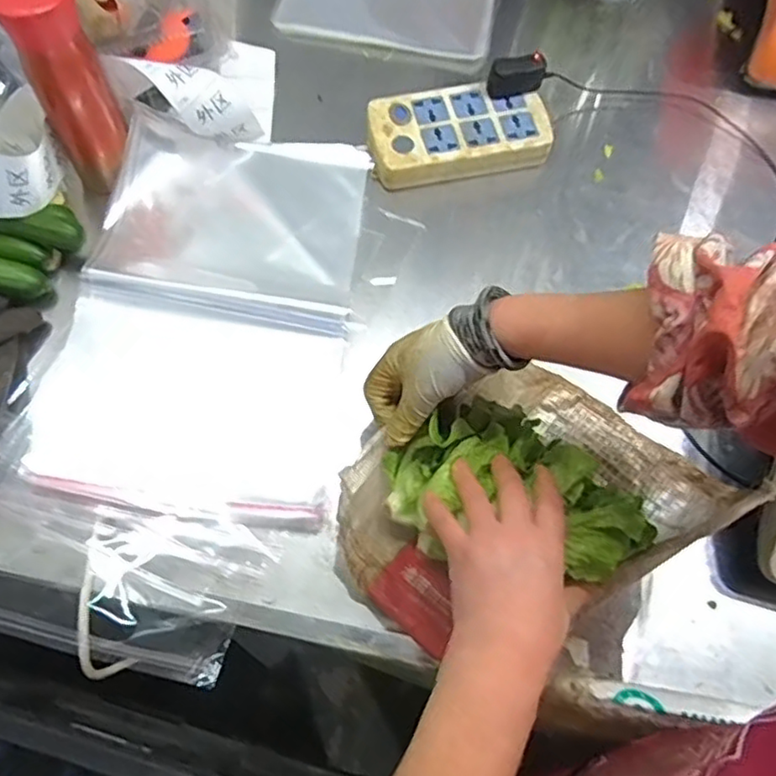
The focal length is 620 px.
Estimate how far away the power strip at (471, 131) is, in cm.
65.6
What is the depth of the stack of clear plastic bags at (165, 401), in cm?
54.9
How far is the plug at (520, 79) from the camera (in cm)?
64.8
